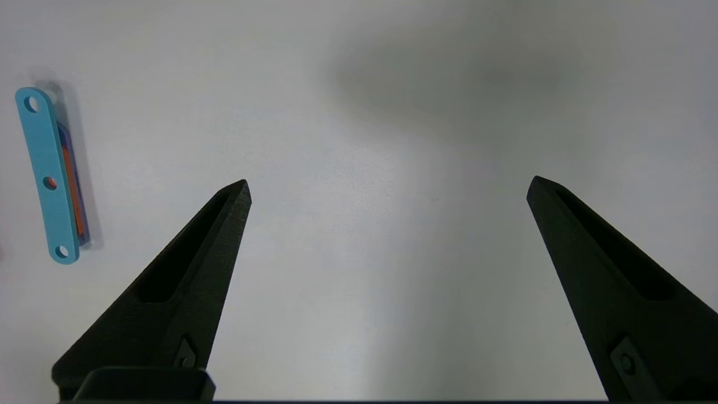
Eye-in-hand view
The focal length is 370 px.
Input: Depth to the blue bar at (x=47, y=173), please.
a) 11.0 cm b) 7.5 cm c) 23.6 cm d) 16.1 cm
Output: c
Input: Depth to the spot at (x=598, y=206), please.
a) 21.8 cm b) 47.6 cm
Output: a
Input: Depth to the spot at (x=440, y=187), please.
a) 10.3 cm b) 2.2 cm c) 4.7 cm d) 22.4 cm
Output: d
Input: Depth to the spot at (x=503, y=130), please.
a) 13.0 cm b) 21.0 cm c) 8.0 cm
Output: b
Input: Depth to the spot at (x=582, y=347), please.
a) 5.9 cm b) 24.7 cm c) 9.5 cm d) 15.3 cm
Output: b
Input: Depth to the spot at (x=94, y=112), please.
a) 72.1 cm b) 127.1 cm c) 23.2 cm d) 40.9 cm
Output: c
